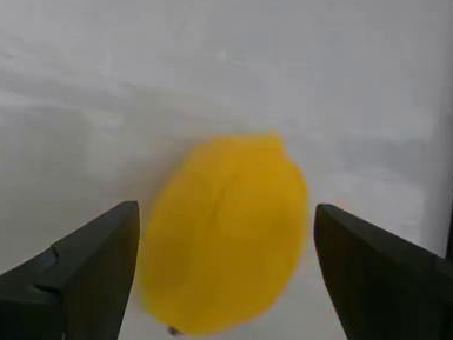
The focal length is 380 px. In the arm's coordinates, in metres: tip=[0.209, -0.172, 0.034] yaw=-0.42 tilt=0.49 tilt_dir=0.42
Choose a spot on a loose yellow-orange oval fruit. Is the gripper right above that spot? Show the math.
Loose yellow-orange oval fruit: pixel (227, 235)
Going straight down, the gripper lands at: (221, 211)
Offset right in the picture ≈ 0.003 m
Offset up in the picture ≈ -0.009 m
Picture right, in the arm's axes = (cos(yaw), sin(yaw)) = (cos(-0.42), sin(-0.42)) = (0.913, -0.408)
Picture up, in the arm's axes = (-sin(yaw), cos(yaw)) = (0.408, 0.913)
Move = offset right · picture right + offset up · picture up = 0.003 · (0.913, -0.408) + (-0.009) · (0.408, 0.913) = (-0.001, -0.009) m
Goal = tip + move = (0.209, -0.172) + (-0.001, -0.009) = (0.208, -0.181) m
Length of the move = √((-0.001)² + (-0.009)²) = 0.009 m
Lined up (within 0.02 m)? 0.009 < 0.02, so yes
